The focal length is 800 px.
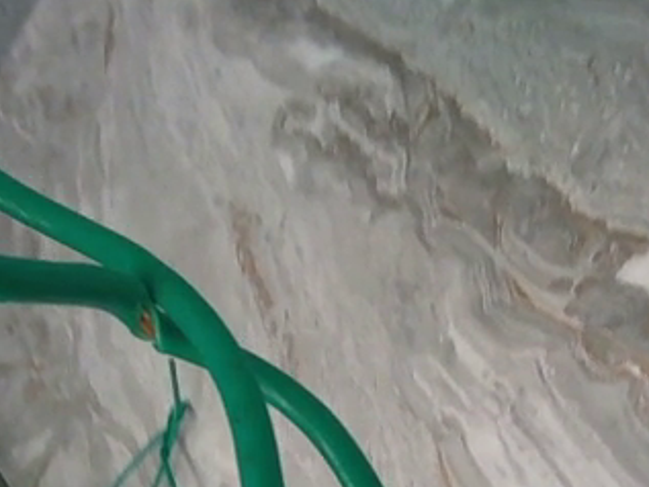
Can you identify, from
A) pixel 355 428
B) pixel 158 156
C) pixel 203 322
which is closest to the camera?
pixel 203 322

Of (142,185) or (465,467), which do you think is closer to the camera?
(465,467)

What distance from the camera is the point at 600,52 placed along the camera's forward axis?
33.9cm

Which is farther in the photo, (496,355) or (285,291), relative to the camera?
(285,291)

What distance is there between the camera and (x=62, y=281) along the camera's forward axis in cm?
6.9

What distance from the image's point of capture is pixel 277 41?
1.526ft

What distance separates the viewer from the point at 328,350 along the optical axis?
1.222ft

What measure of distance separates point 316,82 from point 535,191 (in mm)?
149

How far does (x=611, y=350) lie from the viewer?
0.29 metres

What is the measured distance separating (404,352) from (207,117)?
0.674ft

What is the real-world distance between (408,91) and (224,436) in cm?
19.2

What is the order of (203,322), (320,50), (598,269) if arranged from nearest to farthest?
(203,322), (598,269), (320,50)

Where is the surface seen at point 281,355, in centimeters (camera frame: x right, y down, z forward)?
(-2.1, 5.5, 38.9)

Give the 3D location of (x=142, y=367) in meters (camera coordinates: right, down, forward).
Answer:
(-0.100, 0.069, 0.446)

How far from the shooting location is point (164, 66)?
522mm

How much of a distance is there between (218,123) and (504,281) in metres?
0.21

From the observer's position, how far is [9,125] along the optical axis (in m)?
0.61

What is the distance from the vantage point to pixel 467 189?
0.36 m

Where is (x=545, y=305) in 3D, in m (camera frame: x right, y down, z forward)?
(0.089, 0.025, 0.315)

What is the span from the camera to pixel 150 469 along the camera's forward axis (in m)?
0.42

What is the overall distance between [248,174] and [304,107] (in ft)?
0.15

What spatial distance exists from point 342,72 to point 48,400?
26.0 centimetres

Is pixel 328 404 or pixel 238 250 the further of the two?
pixel 238 250
